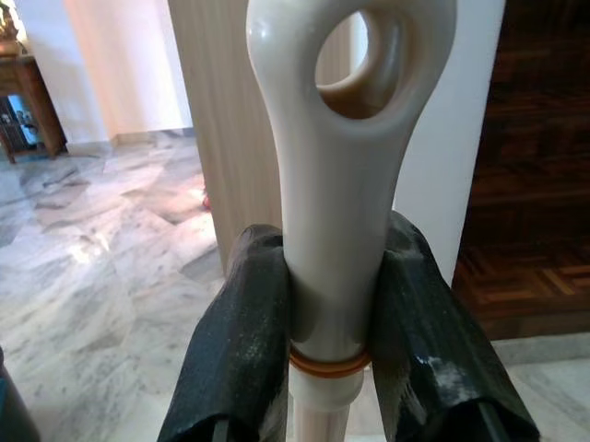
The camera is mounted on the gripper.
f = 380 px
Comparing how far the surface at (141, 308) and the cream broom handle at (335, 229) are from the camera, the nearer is the cream broom handle at (335, 229).
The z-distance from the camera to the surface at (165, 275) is 53.6 inches.
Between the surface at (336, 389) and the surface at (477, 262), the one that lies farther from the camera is the surface at (477, 262).
